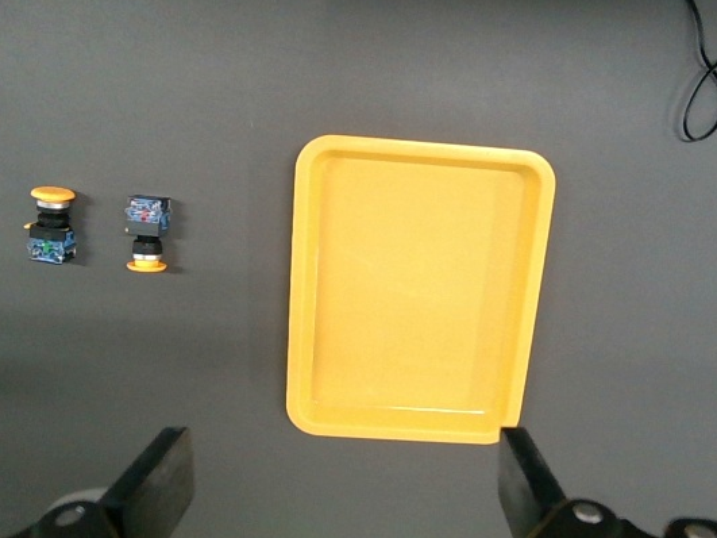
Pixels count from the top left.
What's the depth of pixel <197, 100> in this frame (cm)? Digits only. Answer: 53.6
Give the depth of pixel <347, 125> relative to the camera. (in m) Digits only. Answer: 0.540
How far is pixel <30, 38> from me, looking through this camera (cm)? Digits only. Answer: 52.2
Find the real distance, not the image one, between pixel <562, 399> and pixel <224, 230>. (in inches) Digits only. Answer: 17.2
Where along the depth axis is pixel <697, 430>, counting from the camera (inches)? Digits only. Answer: 24.6
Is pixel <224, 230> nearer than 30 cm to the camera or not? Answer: no
